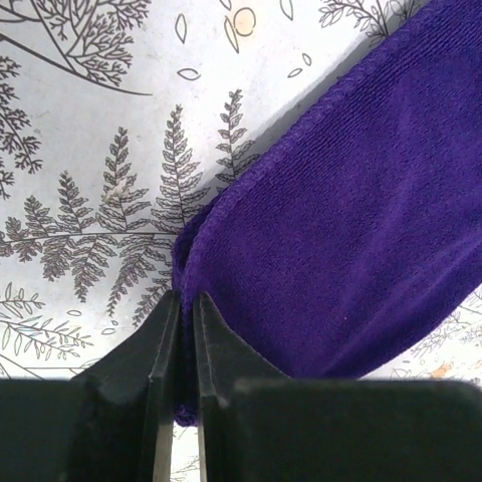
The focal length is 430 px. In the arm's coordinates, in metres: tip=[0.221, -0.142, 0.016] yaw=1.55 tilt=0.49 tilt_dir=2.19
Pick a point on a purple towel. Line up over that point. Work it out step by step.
Purple towel: at (456, 140)
Where the gripper would land: (171, 277)
Offset right in the picture ≈ 0.119 m
Offset up in the picture ≈ 0.039 m
Picture right, in the arm's axes = (cos(yaw), sin(yaw)) = (cos(1.55), sin(1.55)) = (0.021, 1.000)
Picture up, in the arm's axes = (-sin(yaw), cos(yaw)) = (-1.000, 0.021)
Move = offset right × picture right + offset up × picture up = 0.119 × (0.021, 1.000) + 0.039 × (-1.000, 0.021) = (-0.037, 0.120) m
New position = tip + move = (0.221, -0.142) + (-0.037, 0.120) = (0.184, -0.022) m
Distance to move = √((-0.037)² + 0.120²) = 0.126 m
Lined up before the move (within 0.02 m)? 0.126 ≥ 0.02, so no
